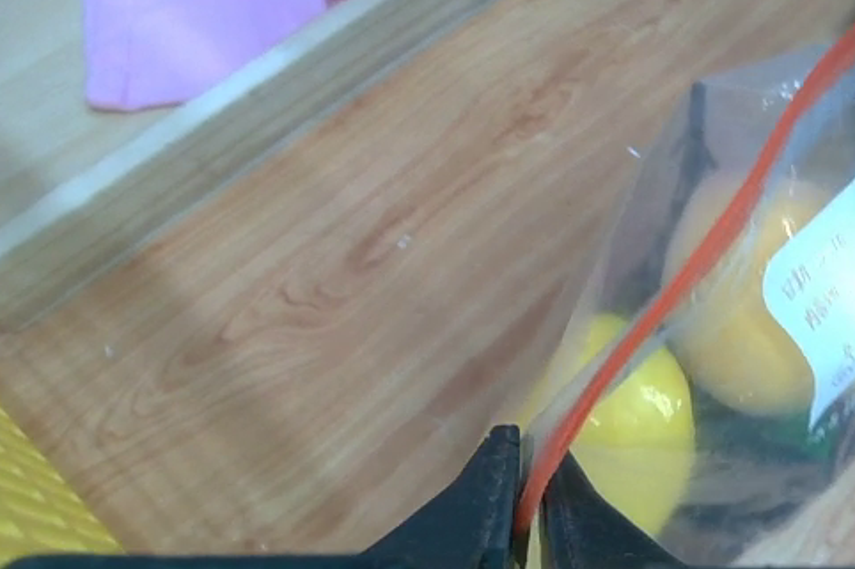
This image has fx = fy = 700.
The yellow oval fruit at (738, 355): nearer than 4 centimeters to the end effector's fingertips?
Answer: No
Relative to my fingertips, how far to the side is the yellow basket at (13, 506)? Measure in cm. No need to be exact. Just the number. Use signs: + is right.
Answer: -18
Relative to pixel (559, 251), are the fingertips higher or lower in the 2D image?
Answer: Lower
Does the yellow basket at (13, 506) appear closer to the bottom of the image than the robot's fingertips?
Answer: Yes
